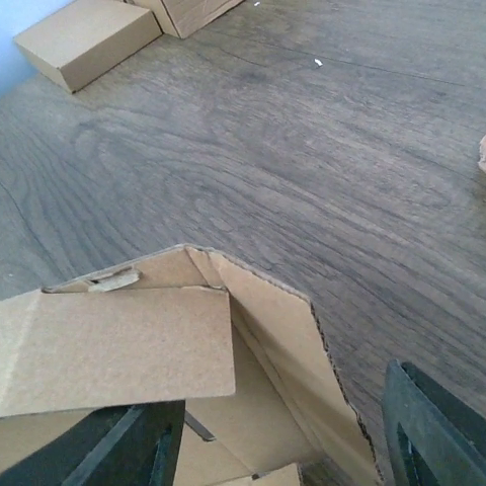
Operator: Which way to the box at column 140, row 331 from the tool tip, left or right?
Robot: Left.
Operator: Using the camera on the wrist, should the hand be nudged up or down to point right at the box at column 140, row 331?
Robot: Up.
